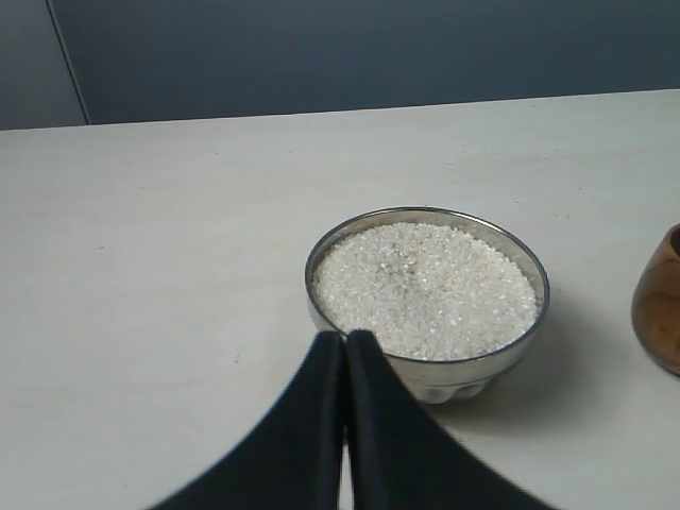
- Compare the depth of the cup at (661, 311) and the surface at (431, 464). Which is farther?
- the cup at (661, 311)
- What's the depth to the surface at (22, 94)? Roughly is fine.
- approx. 92 centimeters
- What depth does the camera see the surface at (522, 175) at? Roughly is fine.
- approx. 52 centimeters
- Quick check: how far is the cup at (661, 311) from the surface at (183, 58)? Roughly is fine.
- approx. 80 centimeters
